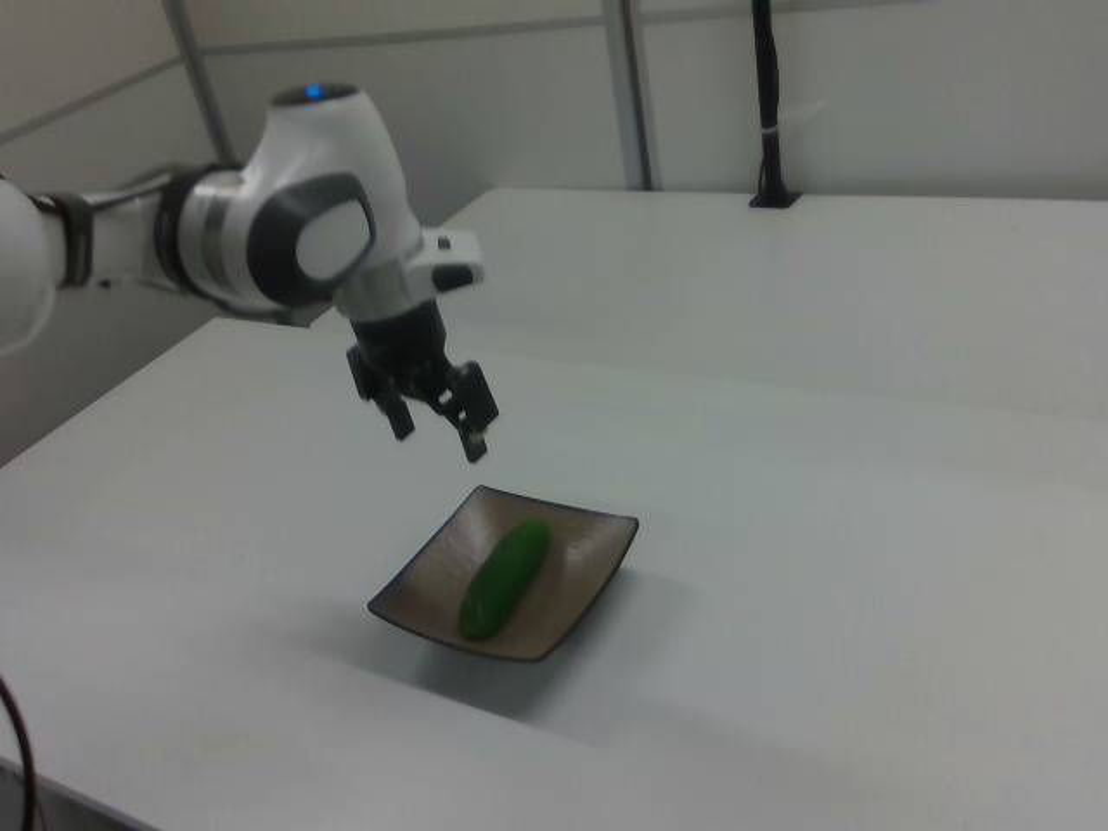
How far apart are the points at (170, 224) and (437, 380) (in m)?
0.25
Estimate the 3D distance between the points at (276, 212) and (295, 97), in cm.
9.9
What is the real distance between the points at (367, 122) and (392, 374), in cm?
23.5
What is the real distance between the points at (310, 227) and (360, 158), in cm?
8.0
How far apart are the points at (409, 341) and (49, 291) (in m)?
0.33
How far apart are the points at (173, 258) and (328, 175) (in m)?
0.13
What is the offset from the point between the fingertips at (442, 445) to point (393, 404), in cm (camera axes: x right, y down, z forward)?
-4.5, -3.9, 0.1
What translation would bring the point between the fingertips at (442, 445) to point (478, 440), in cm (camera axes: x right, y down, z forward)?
3.7, -0.6, -4.8
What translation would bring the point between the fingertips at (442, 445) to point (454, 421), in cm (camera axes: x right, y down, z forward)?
1.7, -2.3, -6.3
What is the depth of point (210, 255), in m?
0.74
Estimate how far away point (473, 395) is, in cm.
89.3
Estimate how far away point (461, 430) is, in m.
0.92
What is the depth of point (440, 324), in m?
0.90
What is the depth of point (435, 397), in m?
0.91
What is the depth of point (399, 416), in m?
0.99
